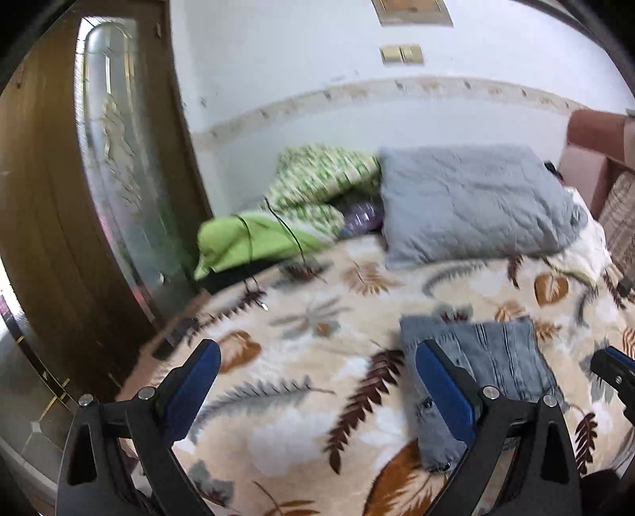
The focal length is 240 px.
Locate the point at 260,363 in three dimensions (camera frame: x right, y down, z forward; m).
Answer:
(-0.098, 0.159, 0.402)

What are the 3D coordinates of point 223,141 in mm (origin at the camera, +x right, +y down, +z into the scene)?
(-466, -662, 1031)

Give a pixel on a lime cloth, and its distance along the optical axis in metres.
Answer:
(246, 242), 0.642 metres

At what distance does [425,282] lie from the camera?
0.528 m

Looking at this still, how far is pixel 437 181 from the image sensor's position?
0.589 m

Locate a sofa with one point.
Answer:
[599,159]

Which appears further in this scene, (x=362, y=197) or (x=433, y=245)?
(x=362, y=197)

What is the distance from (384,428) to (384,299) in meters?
0.290

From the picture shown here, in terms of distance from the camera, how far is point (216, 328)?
498mm

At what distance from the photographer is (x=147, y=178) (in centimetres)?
77.7

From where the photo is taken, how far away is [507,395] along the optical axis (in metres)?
0.199

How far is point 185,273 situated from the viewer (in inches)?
40.09

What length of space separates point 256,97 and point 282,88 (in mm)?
133

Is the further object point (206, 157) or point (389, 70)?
point (206, 157)

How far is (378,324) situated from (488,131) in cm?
94.8

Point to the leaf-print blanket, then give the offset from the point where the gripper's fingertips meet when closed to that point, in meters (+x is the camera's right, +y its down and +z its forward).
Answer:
(302,397), offset (-0.021, 0.148, 0.197)

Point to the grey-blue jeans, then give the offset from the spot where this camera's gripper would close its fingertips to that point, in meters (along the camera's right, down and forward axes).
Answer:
(492, 357), offset (0.237, 0.078, 0.120)

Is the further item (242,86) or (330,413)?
(242,86)

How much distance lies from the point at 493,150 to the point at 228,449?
0.970 metres

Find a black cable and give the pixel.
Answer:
(294, 237)

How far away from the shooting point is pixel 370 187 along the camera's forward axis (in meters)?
0.764

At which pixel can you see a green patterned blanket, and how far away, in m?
(322,175), 0.682 m

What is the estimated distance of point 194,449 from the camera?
259 millimetres
